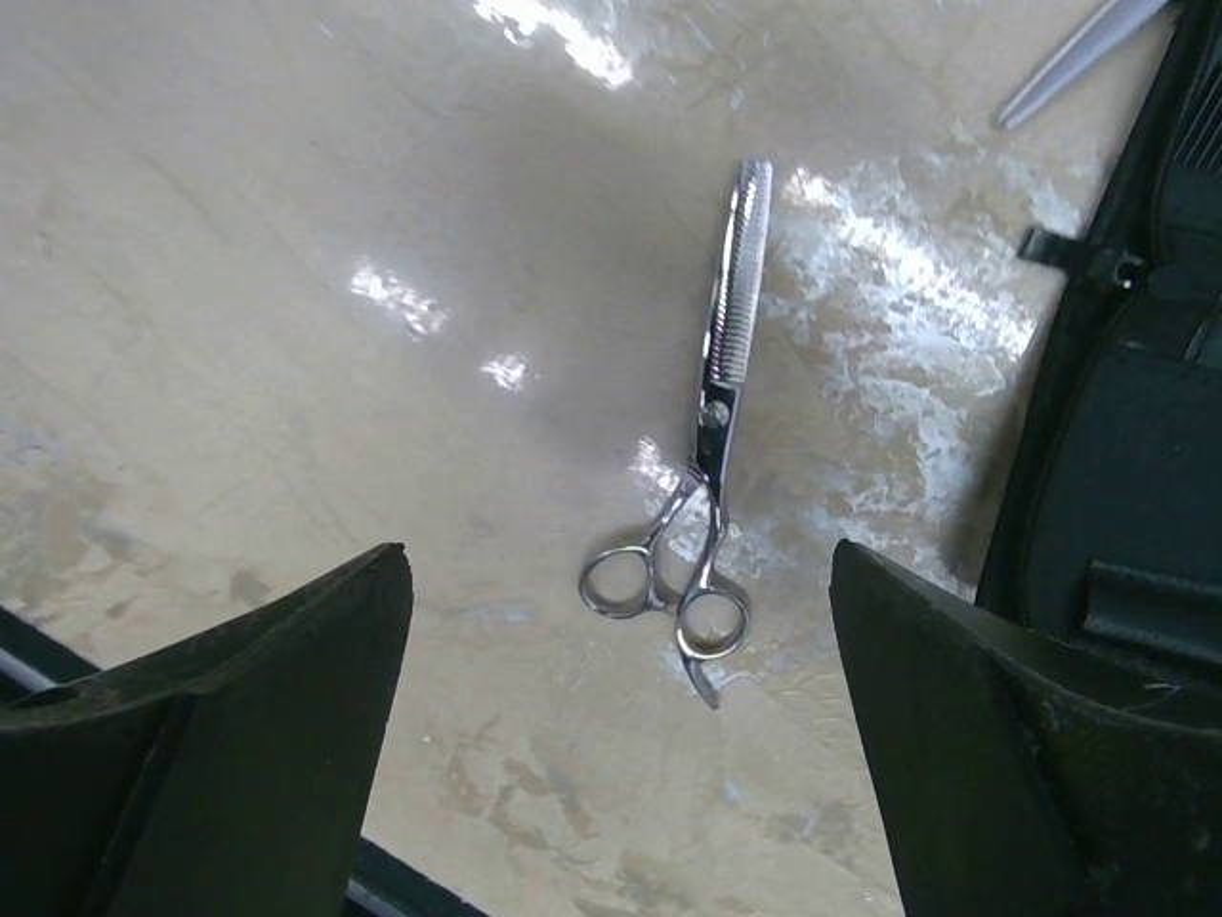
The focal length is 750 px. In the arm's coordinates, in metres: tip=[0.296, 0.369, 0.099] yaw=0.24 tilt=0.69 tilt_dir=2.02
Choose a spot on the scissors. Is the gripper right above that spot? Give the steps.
Scissors: pixel (739, 272)
Spot straight below the gripper: (669, 472)
Offset right in the image ~ 0.020 m
Offset up in the image ~ 0.059 m
Image right, in the arm's axes = (cos(yaw), sin(yaw)) = (cos(0.24), sin(0.24)) = (0.971, 0.238)
Image up, in the arm's axes = (-sin(yaw), cos(yaw)) = (-0.238, 0.971)
Move = offset right * image right + offset up * image up = 0.020 * (0.971, 0.238) + 0.059 * (-0.238, 0.971) = (0.005, 0.062) m
Target = tip + move = (0.296, 0.369) + (0.005, 0.062) = (0.301, 0.431) m
Length of the move = sqrt(0.005**2 + 0.062**2) = 0.062 m
Lined up (within 0.02 m)? 0.062 >= 0.02, so no
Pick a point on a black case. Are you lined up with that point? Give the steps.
Black case: pixel (1104, 553)
Spot straight below the gripper: (669, 472)
Offset right in the image ~ 0.116 m
Offset up in the image ~ -0.012 m
Image right, in the arm's axes = (cos(yaw), sin(yaw)) = (cos(0.24), sin(0.24)) = (0.971, 0.238)
Image up, in the arm's axes = (-sin(yaw), cos(yaw)) = (-0.238, 0.971)
Move = offset right * image right + offset up * image up = 0.116 * (0.971, 0.238) + (-0.012) * (-0.238, 0.971) = (0.115, 0.016) m
Target = tip + move = (0.296, 0.369) + (0.115, 0.016) = (0.411, 0.385) m
Length of the move = sqrt(0.115**2 + 0.016**2) = 0.116 m
Lined up (within 0.02 m)? 0.116 >= 0.02, so no
